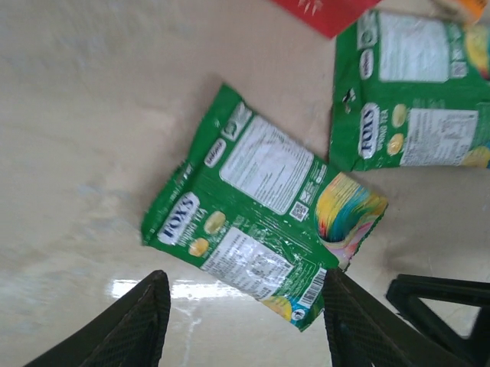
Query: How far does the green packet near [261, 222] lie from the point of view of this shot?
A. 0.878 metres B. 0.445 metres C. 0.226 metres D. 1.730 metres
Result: C
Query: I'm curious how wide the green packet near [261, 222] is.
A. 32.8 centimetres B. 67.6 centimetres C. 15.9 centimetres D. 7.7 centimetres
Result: C
